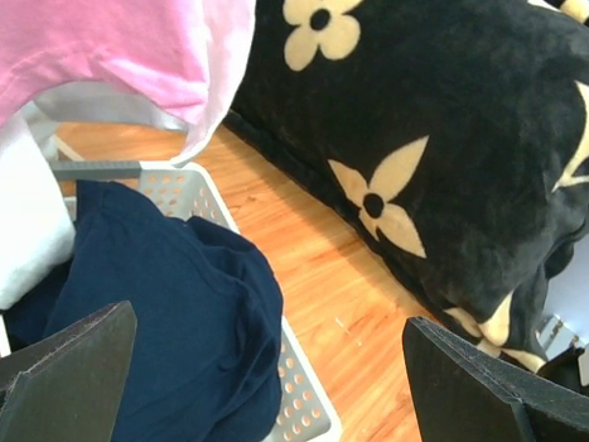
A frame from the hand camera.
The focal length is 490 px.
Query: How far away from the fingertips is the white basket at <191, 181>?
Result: I estimate 36.0 centimetres.
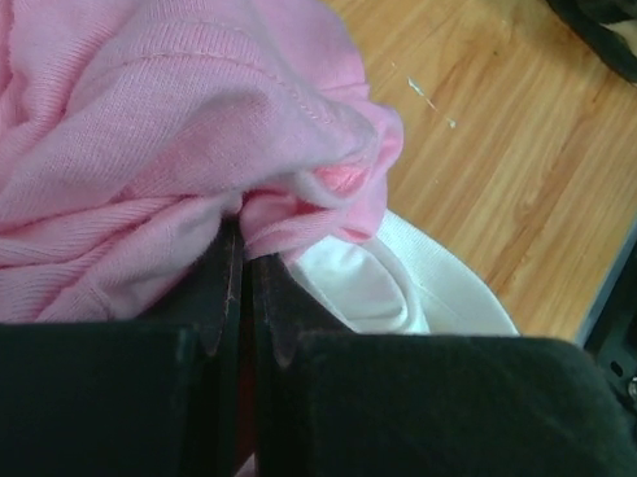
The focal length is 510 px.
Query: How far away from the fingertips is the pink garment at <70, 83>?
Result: I estimate 6.8 centimetres.
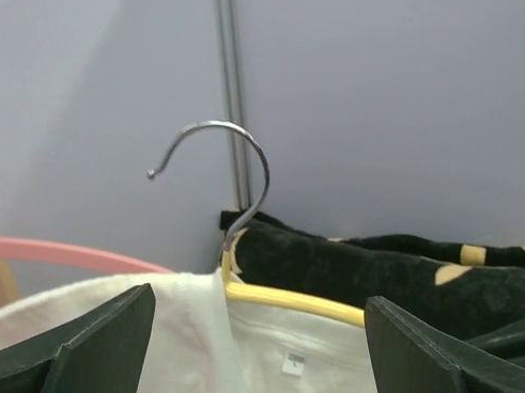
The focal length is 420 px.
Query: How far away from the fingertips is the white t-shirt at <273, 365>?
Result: I estimate 10.8 centimetres.
